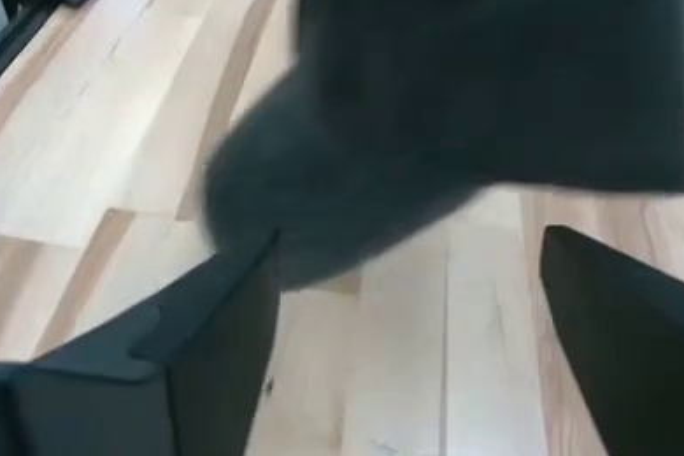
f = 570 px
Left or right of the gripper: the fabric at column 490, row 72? right
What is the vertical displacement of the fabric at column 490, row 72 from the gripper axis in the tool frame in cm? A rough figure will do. up by 3
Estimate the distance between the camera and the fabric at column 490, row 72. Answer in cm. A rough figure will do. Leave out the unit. 10
